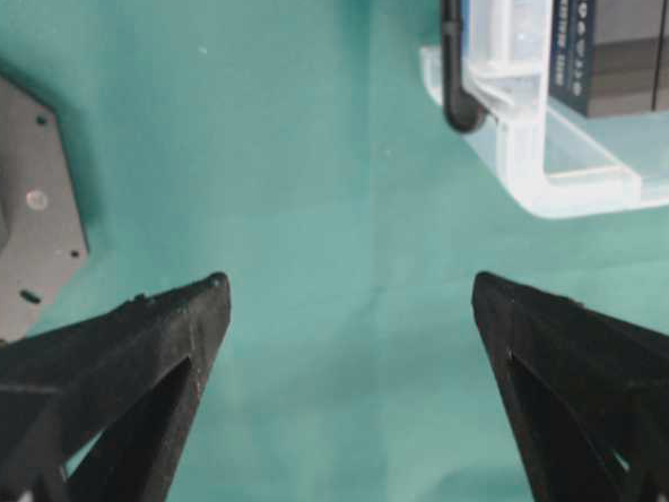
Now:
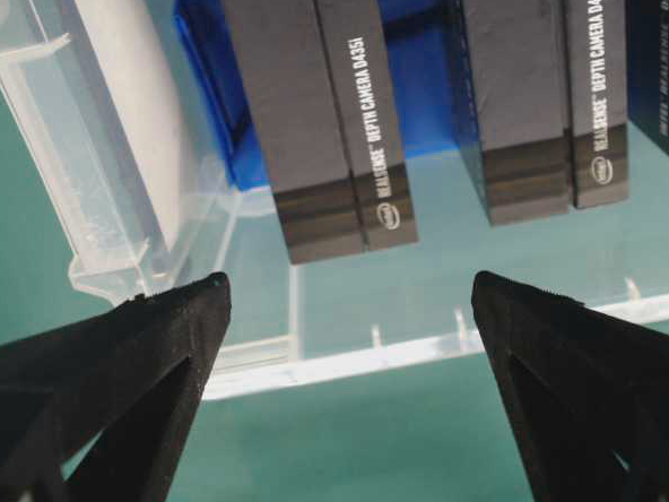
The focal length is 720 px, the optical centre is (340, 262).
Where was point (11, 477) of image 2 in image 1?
on the gripper
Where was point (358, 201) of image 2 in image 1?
[659, 61]
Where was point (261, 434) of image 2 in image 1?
[396, 339]
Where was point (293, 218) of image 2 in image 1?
[603, 71]
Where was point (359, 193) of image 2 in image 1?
[662, 54]
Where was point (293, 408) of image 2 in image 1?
[432, 313]
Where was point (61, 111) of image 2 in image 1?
out of view
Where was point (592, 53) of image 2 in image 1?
out of view
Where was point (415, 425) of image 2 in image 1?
hidden
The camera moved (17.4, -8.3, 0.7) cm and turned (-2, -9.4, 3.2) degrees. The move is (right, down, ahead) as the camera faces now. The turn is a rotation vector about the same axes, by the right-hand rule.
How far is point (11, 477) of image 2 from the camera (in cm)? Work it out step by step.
Match in image 1: it moves with the camera, so can't triangulate
Depth by eye ~ 8.7 cm
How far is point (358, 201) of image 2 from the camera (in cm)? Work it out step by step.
Match in image 1: (659, 61)
Lens distortion: small
Corrected for the turn = (659, 61) rotated by (2, 9.4, -3.2) degrees = (803, -10)
Parallax in x = 803 - 358 = 445 px
Pixels from centre = 803 - 340 = 463 px
Depth = (focal length * move right - pixels from centre * move ahead) / parallax = (720 * 17.4 - 463 * 0.7) / 445 = (12528 - 324.1) / 445 = 12203.9 / 445 = 27.4 cm
